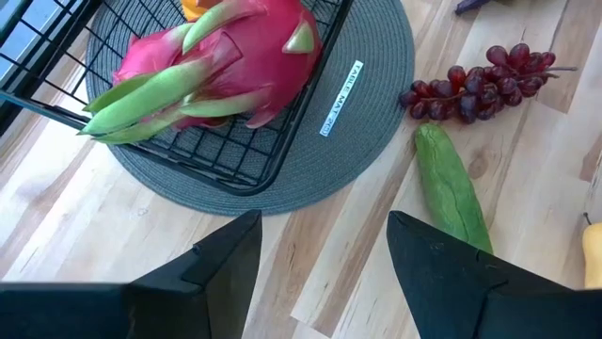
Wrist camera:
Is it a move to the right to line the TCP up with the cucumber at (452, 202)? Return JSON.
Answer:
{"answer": true}
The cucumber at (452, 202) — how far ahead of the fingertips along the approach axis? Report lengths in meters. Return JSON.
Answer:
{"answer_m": 0.153}
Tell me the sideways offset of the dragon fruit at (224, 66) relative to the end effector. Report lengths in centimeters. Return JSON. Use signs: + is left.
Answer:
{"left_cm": 6.2}
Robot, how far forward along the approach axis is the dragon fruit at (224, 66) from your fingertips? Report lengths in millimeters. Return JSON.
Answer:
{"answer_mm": 112}
